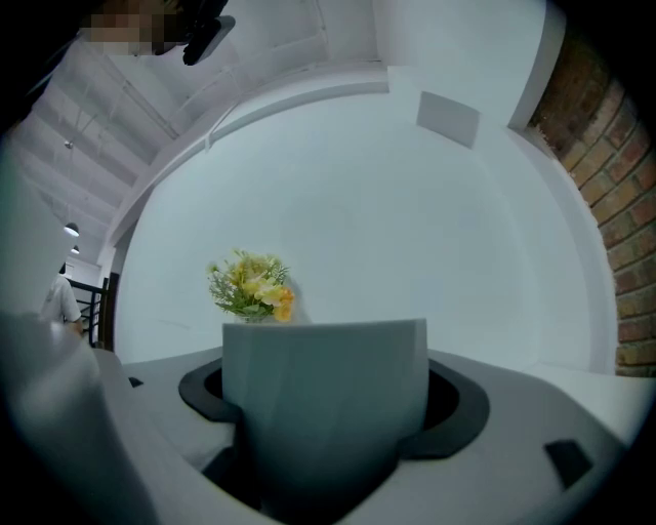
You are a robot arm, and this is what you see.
Distance (the surface at [240, 199], the surface at [326, 274]): 43 cm
the surface at [240, 199] observed depth: 48 cm
distance camera to the surface at [326, 274]: 34 cm
depth at the surface at [470, 300]: 26 cm
the surface at [394, 242] camera distance: 33 cm
the surface at [326, 235] range from camera: 37 cm
the surface at [296, 264] depth (from camera): 36 cm
